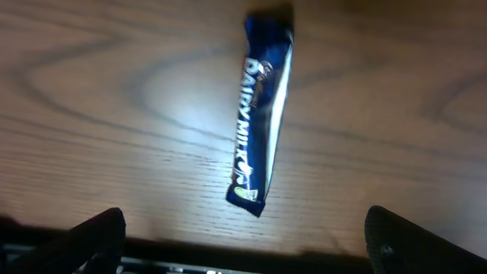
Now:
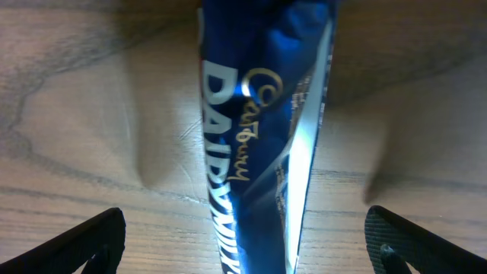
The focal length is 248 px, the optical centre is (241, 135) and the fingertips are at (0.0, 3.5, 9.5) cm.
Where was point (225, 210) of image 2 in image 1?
[246, 119]
